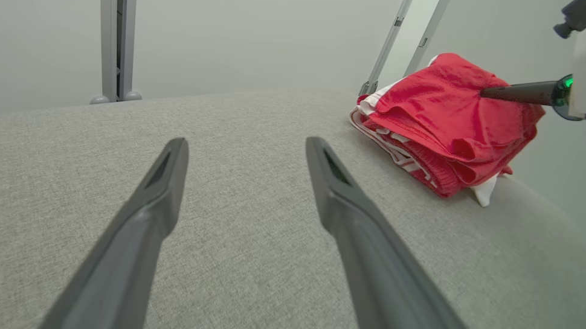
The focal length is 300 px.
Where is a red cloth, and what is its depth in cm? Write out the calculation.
Location: (464, 127)
Edge pixels: (409, 76), (506, 166)
Span in pixels = √((506 - 409)² + (166 - 76)²) = 132 px
Physical span ≈ 14.3 cm
Distance from the camera = focal length · physical span / span in pixels = 300 · 14.3 / 132 = 32.5 cm
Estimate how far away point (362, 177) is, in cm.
31.9
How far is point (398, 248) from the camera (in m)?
0.064
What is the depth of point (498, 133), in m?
0.312
